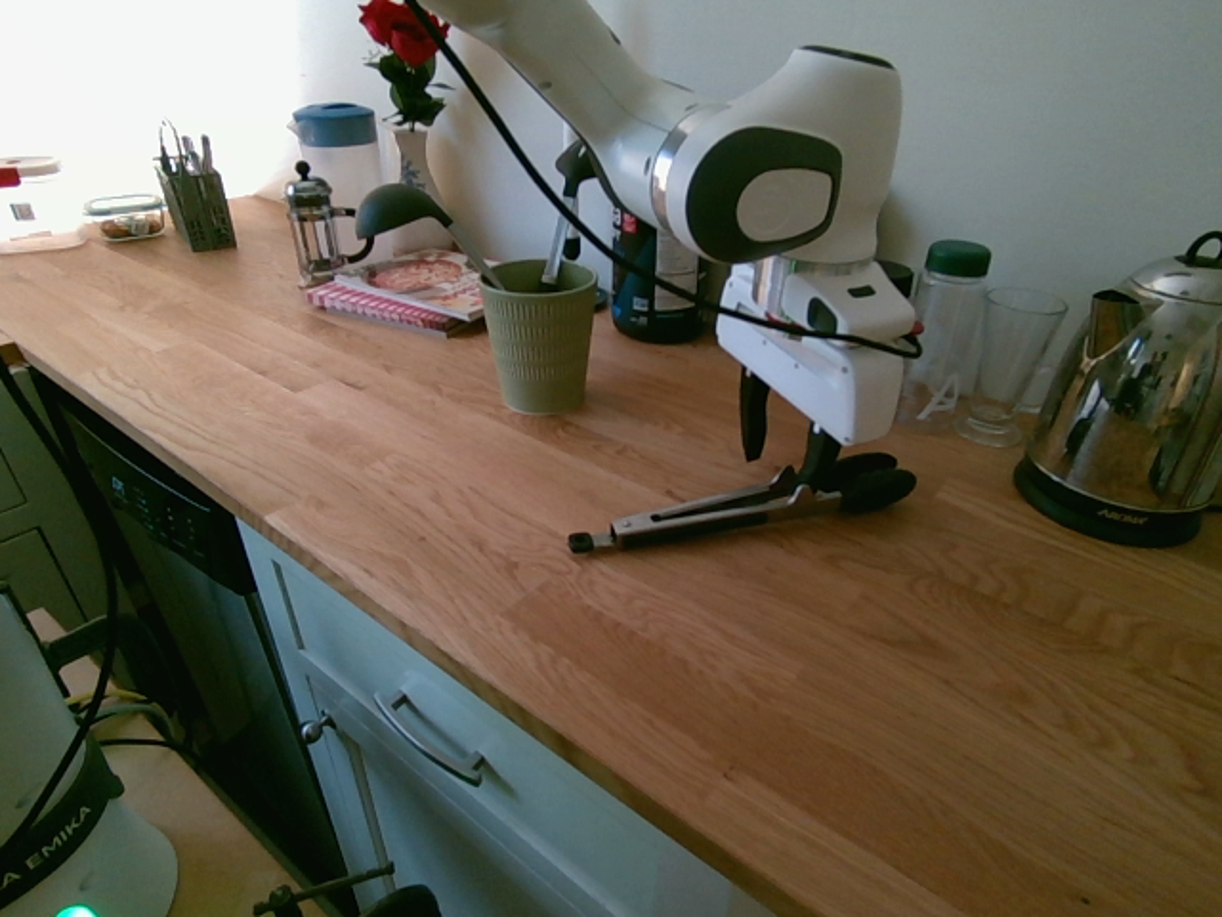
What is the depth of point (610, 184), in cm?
55.5
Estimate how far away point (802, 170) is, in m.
0.46
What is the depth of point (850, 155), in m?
0.49
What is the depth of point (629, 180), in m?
0.53
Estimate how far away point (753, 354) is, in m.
0.65
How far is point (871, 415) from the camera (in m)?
0.54
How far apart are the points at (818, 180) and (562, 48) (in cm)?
18.3
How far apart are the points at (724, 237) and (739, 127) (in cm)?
6.4
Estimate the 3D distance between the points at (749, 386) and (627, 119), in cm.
25.6
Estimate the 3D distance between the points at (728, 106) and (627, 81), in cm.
8.4
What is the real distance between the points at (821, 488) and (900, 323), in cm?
16.7
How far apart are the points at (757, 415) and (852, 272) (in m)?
0.18
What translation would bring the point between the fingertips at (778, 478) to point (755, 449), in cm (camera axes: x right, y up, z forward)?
-1.6, 2.6, 2.5
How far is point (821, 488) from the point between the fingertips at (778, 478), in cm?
5.5
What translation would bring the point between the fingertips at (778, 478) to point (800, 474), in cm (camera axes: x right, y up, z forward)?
0.7, 0.5, -5.5
